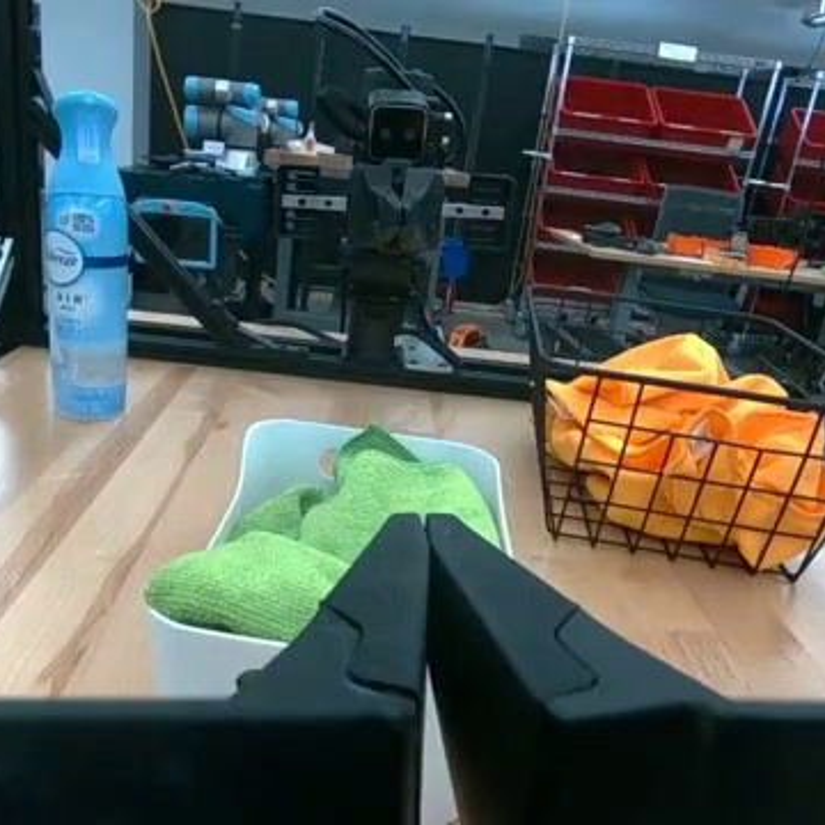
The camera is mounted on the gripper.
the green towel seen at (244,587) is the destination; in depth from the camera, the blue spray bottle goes closer
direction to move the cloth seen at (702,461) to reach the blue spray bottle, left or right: left
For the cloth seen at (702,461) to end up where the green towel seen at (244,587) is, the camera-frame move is 0.245m left, 0.030m down and 0.192m back.
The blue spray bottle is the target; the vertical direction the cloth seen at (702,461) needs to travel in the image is up.
